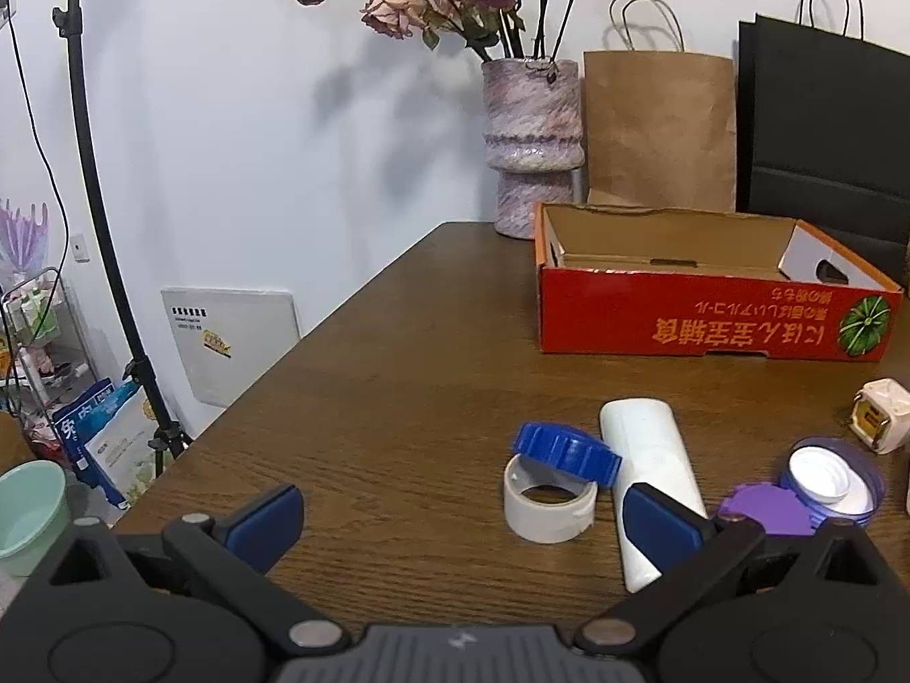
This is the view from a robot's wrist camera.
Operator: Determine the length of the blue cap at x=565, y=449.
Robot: 5.2 centimeters.
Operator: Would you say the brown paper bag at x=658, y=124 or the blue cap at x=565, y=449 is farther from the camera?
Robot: The brown paper bag.
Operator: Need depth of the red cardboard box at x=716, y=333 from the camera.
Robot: 35.1 centimeters.
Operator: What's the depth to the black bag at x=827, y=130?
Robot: 44.7 centimeters.
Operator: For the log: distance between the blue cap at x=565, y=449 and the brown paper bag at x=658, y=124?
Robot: 52.9 centimeters.
